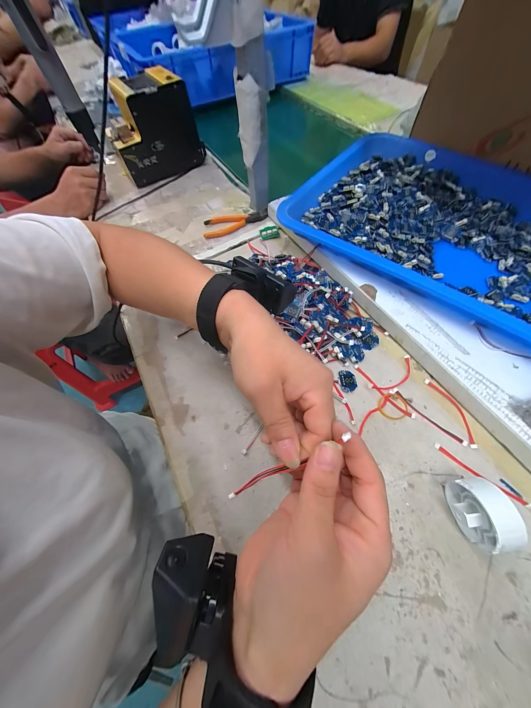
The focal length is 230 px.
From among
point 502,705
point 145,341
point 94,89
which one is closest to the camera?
point 502,705

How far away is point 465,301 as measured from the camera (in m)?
0.28

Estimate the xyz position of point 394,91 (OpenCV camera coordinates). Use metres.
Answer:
(0.427, -0.865, 0.762)

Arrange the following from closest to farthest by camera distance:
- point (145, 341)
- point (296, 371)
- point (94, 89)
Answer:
point (296, 371)
point (145, 341)
point (94, 89)

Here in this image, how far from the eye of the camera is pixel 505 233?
356 millimetres

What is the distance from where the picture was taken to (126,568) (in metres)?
0.20

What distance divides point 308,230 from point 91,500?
405mm

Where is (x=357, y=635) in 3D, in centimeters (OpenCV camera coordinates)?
(7.7, 23.4, 19.2)

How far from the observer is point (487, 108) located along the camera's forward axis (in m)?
0.42

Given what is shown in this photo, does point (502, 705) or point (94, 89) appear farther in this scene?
point (94, 89)

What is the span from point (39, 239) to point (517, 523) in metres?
0.45

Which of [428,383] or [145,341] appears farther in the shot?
[145,341]

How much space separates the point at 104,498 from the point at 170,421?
0.10 m

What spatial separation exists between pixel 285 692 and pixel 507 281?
18.22 inches

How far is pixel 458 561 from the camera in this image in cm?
21.3

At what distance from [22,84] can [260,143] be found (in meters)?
1.34

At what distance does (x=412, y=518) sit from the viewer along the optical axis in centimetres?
23.0

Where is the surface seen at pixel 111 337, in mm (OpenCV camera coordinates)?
(-430, -46, 644)

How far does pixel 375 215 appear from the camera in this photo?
1.248 ft

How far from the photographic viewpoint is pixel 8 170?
65.7cm

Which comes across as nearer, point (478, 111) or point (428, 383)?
point (428, 383)

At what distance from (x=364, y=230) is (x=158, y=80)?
0.58 m

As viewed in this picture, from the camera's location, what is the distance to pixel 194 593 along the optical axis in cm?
12.2
